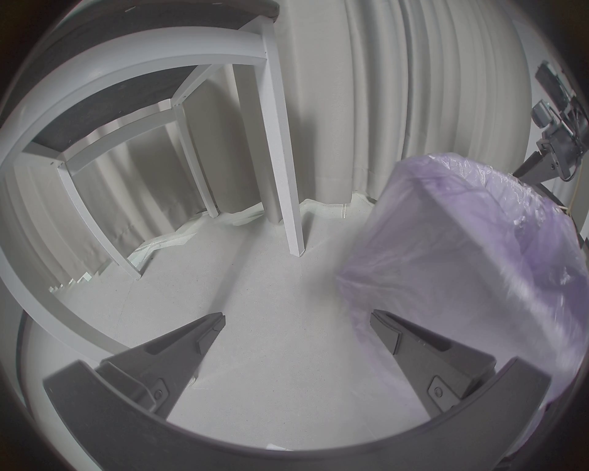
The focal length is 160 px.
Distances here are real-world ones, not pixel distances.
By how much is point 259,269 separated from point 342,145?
36.3cm

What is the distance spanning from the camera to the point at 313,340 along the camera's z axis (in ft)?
0.736

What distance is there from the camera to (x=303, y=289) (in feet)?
0.982

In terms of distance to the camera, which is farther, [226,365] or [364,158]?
[364,158]

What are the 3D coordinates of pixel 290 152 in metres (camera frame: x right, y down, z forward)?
(-0.005, -0.129, 0.230)

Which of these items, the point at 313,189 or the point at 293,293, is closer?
the point at 293,293

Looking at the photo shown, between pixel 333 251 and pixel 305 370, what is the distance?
0.814 feet

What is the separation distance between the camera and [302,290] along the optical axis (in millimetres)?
299

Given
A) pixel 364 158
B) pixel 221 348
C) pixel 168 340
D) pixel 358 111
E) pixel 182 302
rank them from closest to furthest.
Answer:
pixel 168 340, pixel 221 348, pixel 182 302, pixel 358 111, pixel 364 158

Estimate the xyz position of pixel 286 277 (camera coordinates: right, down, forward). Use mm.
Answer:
(-15, 87, 326)

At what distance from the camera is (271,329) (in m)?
0.246

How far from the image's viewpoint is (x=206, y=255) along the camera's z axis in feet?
1.335

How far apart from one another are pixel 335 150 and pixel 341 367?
45.4 cm

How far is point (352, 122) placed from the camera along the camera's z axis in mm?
318

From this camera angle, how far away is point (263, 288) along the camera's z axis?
31.2 centimetres

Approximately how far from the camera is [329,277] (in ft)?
1.027

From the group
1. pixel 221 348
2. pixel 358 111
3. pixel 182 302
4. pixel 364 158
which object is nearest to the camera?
pixel 221 348

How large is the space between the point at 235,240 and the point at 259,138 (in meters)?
0.276

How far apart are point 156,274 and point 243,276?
0.955 feet

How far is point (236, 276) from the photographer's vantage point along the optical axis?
1.124 feet

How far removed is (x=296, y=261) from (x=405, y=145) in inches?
18.11

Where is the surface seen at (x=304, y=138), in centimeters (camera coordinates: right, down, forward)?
(2.7, -26.2, 38.6)
